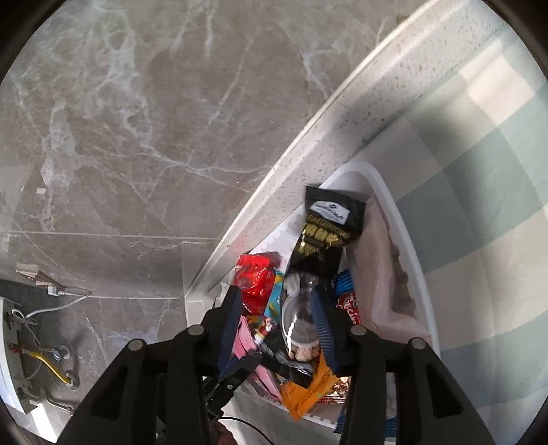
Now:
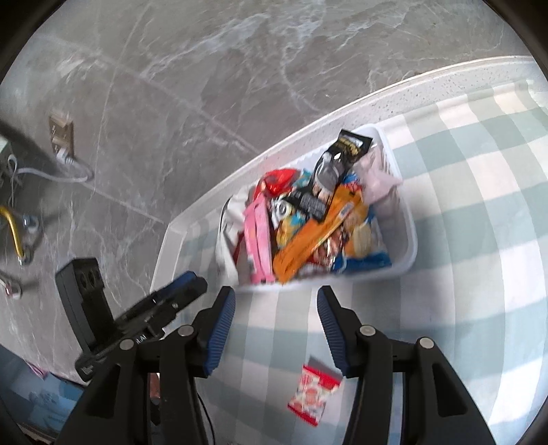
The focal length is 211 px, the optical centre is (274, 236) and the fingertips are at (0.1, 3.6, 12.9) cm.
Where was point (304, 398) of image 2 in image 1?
out of view
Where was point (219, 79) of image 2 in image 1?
[103, 204]
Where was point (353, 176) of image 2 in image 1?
[345, 280]
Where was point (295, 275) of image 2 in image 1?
[307, 412]
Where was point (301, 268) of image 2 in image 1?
[312, 408]
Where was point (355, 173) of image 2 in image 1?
[347, 272]
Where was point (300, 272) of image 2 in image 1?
[311, 411]
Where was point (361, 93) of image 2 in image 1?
[311, 109]
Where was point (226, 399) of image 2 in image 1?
out of view
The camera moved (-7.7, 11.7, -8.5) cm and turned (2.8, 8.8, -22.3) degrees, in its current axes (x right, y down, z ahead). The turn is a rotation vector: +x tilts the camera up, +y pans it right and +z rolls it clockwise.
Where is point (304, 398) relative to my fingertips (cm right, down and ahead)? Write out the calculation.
Same point in image 1: out of view, so can't triangulate
Estimated depth ≈ 15.9 cm
Right of the camera ≈ 2.9 cm
Down from the camera ≈ 15.8 cm
From the fingertips = (right, down, depth) - fingertips = (2.9, 15.8, 15.9) - (0.1, 3.6, 12.9) = (2.8, 12.2, 3.0) cm
Would the fingertips close on that exact spot? no
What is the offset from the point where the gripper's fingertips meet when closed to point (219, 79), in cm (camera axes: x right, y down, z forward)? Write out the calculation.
Same point in image 1: (103, 204)
Lens distortion: too large to triangulate
Estimated depth ≈ 20.0 cm
Right of the camera ≈ -6.8 cm
Down from the camera ≈ -19.5 cm
From the fingertips = (right, down, depth) - fingertips = (-6.8, -19.5, 20.0) - (0.1, 3.6, 12.9) = (-6.9, -23.1, 7.1) cm
Would the fingertips close on that exact spot? no
